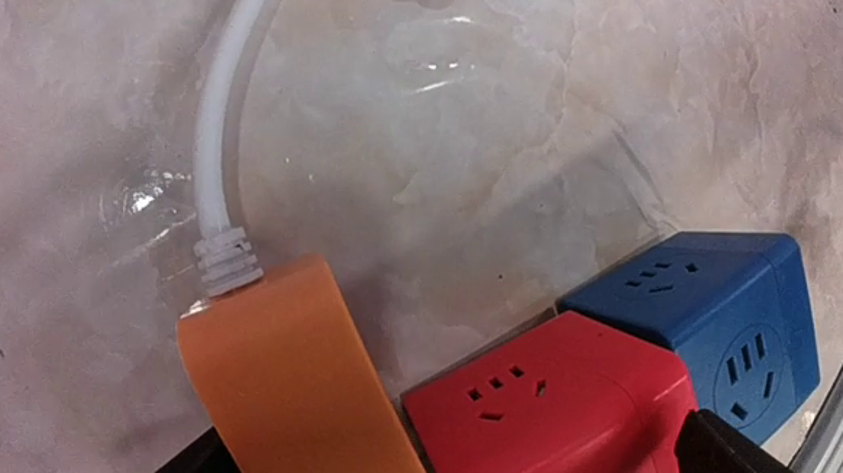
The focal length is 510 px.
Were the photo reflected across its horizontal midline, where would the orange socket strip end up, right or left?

left

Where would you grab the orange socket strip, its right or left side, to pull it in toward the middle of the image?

right

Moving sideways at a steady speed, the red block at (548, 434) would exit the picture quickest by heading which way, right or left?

right

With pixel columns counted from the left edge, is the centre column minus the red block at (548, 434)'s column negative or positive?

negative

